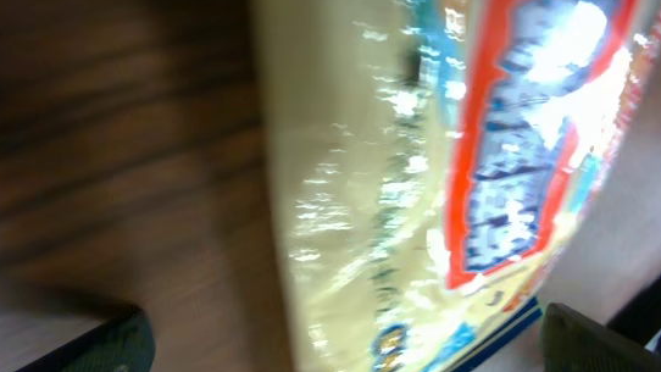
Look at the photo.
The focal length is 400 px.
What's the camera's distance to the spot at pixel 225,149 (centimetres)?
I'd estimate 9.2 cm.

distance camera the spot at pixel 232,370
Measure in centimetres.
12.3 cm, roughly.

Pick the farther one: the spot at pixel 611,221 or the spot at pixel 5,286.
the spot at pixel 611,221

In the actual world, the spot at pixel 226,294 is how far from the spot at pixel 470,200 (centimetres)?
Straight line: 7.1 cm.

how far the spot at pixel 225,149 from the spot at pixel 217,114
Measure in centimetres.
My estimate is 0.8 cm.

